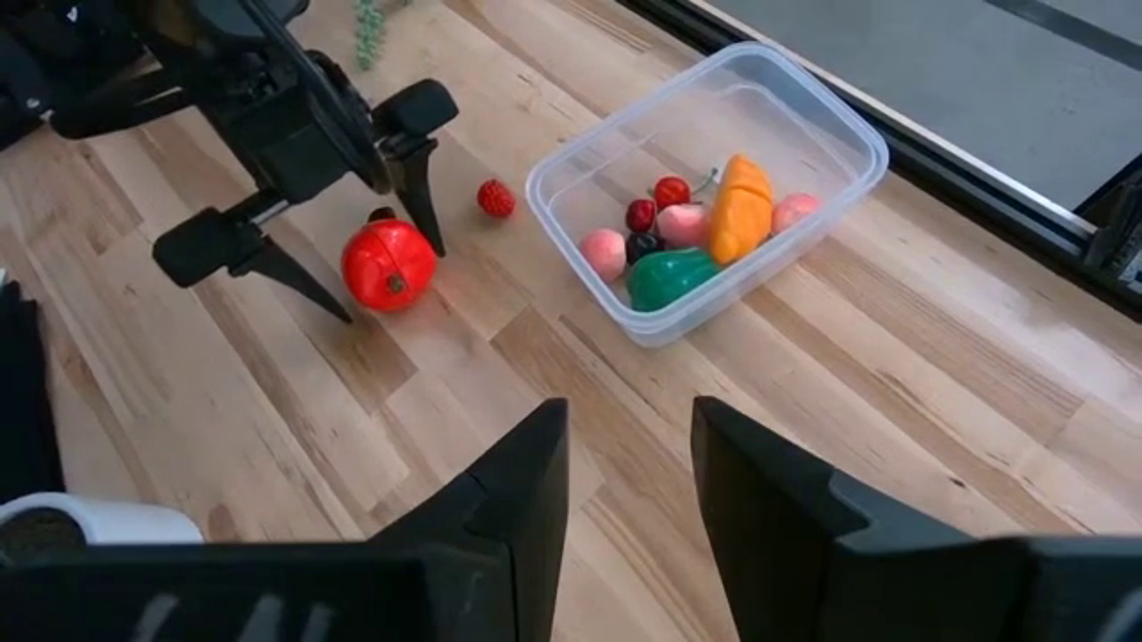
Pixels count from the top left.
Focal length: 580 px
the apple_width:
6.1 cm.
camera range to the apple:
36.5 cm.
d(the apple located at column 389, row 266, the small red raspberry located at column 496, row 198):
9.0 cm.
